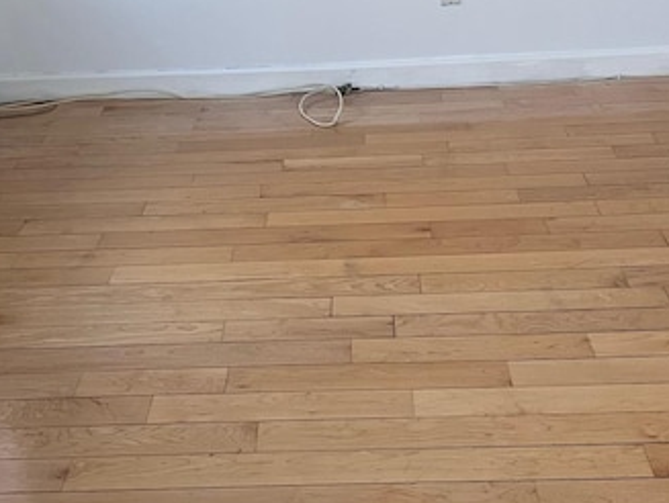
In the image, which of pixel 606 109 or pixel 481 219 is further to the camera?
pixel 606 109

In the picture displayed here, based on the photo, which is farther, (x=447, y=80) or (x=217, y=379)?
(x=447, y=80)

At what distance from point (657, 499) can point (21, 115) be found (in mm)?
2732

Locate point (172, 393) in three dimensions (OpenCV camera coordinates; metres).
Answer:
(-0.34, 0.30, 2.09)

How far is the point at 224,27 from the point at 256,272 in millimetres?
1406

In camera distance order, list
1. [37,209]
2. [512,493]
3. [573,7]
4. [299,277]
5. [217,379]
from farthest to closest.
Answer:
[573,7], [37,209], [299,277], [217,379], [512,493]

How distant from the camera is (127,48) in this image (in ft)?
12.0

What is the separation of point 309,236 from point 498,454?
1.02m

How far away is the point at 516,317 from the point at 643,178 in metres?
0.88

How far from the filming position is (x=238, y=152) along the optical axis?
10.7ft

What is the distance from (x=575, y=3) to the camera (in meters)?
3.56

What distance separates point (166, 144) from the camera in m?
3.35

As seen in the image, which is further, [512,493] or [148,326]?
[148,326]

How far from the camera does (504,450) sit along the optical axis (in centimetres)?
187

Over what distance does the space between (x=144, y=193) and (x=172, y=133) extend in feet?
1.56

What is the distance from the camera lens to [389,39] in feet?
11.9

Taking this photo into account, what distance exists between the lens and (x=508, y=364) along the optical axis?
2112 millimetres

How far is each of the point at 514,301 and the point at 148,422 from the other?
0.90 metres

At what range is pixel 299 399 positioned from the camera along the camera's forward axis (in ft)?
6.69

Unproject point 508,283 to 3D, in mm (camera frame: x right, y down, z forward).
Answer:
(422, 78, 2419)

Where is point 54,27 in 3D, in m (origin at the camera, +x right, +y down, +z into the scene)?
(-1.02, -0.82, 3.63)

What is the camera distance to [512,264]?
2502 millimetres

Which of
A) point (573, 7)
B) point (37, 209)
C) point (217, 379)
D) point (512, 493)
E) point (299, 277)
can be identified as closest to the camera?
point (512, 493)
